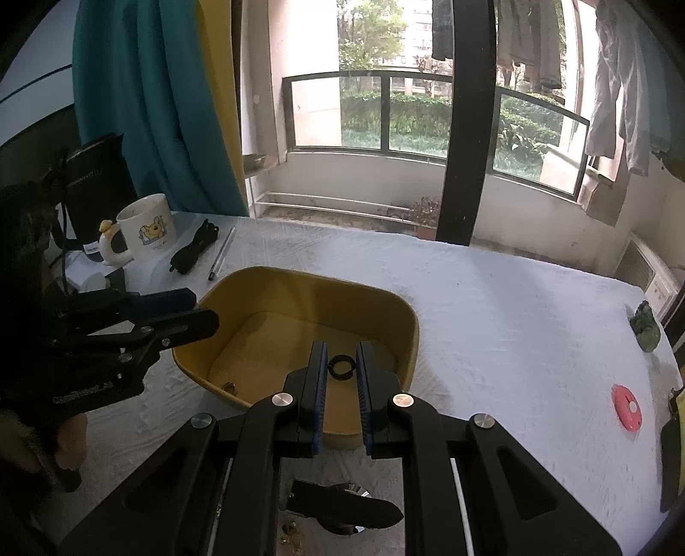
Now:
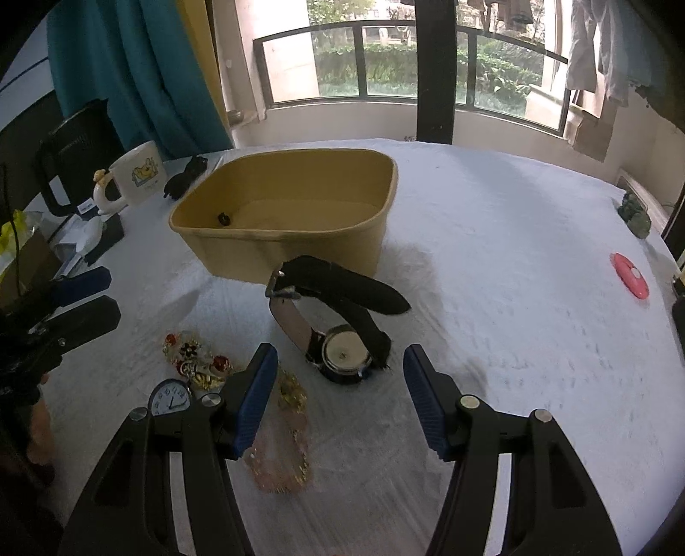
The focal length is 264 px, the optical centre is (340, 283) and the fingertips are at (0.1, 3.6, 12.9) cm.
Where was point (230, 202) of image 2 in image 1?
[238, 313]
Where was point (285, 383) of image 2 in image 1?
[287, 526]
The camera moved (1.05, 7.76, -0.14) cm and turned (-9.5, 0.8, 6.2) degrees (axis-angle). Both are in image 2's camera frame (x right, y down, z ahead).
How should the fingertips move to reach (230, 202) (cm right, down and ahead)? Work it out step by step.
In image 1: (238, 313)
Lens distortion: too large to triangulate
Depth by eye: about 23.0 cm
Right of the camera: about -10.6 cm
Down from the camera: about -7.8 cm
Offset = (right, down, depth) - fingertips = (-10.6, -7.8, 23.0) - (0.1, 3.6, 12.9) = (-10.7, -11.4, 10.1) cm
Between the fingers? no
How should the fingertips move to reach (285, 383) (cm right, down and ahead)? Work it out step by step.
In image 1: (287, 526)
Lens distortion: too large to triangulate
Depth by eye: about 13.1 cm
Right of the camera: about -3.0 cm
Down from the camera: about 5.3 cm
Offset = (right, down, depth) - fingertips = (-3.0, 5.3, 13.1) - (0.1, 3.6, 12.9) = (-3.1, 1.7, 0.2) cm
Between the fingers? maybe
